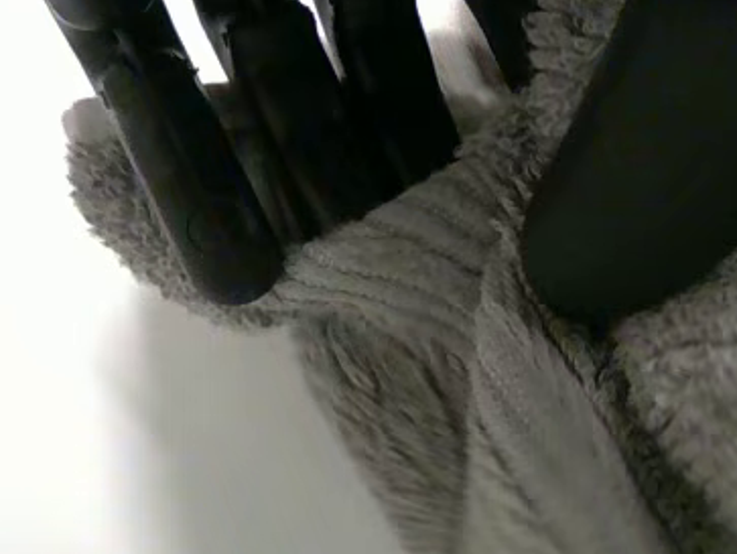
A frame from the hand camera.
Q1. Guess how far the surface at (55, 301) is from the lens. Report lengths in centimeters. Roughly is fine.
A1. 34 cm.

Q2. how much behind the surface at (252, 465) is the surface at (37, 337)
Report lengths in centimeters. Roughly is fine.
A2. Around 4 cm, I think.

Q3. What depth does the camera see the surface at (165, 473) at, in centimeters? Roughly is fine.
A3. Estimated at 29 cm.

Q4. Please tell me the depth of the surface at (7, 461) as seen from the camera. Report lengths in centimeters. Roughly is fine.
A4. That's 30 cm.

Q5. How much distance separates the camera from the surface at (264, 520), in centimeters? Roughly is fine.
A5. I'd estimate 28 cm.

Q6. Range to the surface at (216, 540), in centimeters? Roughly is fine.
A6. The surface at (216, 540) sits about 27 cm away.

